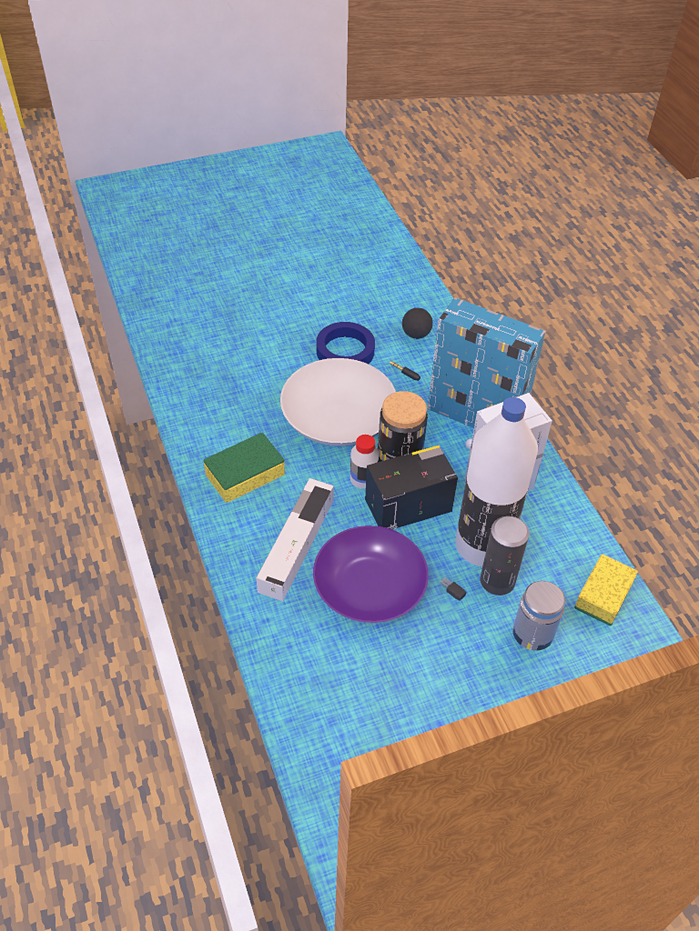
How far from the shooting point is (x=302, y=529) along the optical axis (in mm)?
1459

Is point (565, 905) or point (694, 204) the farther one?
point (694, 204)

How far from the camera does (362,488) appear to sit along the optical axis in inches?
61.53

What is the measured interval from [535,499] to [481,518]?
20.4 centimetres

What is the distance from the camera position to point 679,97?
134.70 inches

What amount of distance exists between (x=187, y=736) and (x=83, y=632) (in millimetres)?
1443

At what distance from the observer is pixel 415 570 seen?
56.81 inches

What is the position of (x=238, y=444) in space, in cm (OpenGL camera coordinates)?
(-17.9, 3.5, -156.6)

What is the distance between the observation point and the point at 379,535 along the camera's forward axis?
4.840ft

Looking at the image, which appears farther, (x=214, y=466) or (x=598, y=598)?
(x=214, y=466)

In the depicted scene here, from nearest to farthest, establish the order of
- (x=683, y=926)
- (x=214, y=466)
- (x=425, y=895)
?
(x=425, y=895)
(x=214, y=466)
(x=683, y=926)

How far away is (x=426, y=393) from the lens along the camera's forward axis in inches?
67.06

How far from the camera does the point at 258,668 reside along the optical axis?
1.35m

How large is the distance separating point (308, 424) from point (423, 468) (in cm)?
25.6

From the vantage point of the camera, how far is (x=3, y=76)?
5.468 feet

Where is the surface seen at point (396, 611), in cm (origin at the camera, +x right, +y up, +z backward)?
(6.8, -21.1, -140.0)

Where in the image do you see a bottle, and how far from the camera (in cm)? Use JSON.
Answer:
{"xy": [362, 459], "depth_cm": 151.2}

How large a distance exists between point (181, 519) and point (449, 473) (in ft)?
3.84
